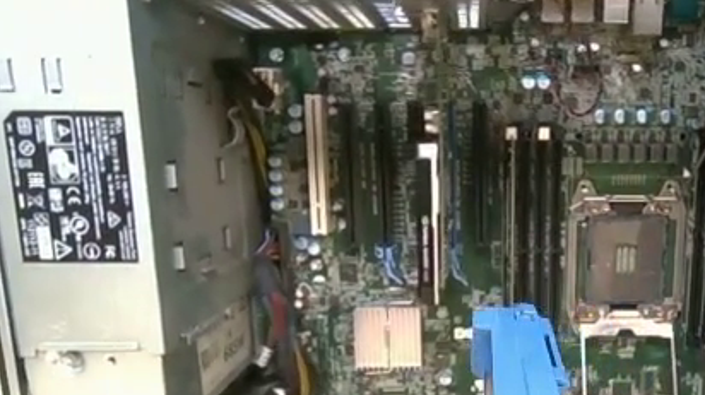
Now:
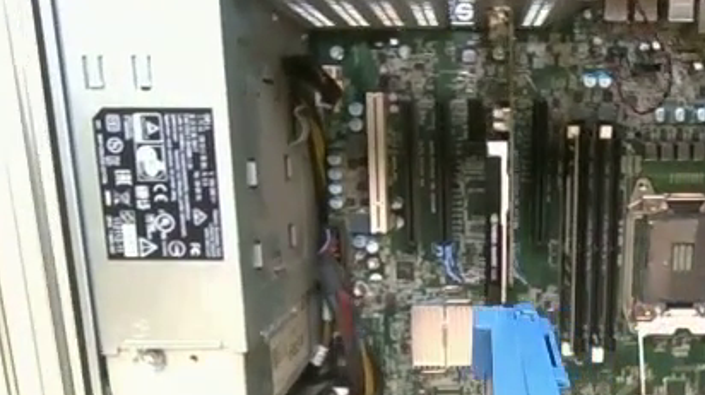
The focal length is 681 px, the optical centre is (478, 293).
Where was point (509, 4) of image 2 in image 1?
[436, 6]
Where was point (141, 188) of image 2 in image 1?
[54, 191]
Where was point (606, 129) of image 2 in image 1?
[544, 130]
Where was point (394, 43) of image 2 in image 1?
[334, 45]
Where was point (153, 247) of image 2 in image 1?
[68, 249]
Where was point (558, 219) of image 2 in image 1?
[500, 221]
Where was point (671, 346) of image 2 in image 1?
[616, 347]
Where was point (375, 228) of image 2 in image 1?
[316, 230]
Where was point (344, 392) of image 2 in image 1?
[283, 393]
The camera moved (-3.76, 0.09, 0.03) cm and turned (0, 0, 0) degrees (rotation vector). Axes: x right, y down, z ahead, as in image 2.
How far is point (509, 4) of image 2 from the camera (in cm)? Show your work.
Same point in image 1: (436, 6)
Lens distortion: small
Without the rotation = (436, 6) rotated by (0, 0, 0) degrees = (436, 6)
Parallax in x = 436 - 509 = -73 px
Pixels from centre = 436 - 478 = -42 px
Depth = (focal length * move right - pixels from centre * move ahead) / parallax = (681 * (-3.76) - (-42) * 0.03) / (-73) = (-2560.56 - (-1.26)) / (-73) = -2559.3 / (-73) = 35.1 cm
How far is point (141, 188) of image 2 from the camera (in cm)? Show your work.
Same point in image 1: (54, 191)
Lens distortion: small
Without the rotation = (54, 191) rotated by (0, 0, 0) degrees = (54, 191)
Parallax in x = 54 - 141 = -87 px
Pixels from centre = 54 - 478 = -424 px
Depth = (focal length * move right - pixels from centre * move ahead) / parallax = (681 * (-3.76) - (-424) * 0.03) / (-87) = (-2560.56 - (-12.72)) / (-87) = -2547.84 / (-87) = 29.3 cm
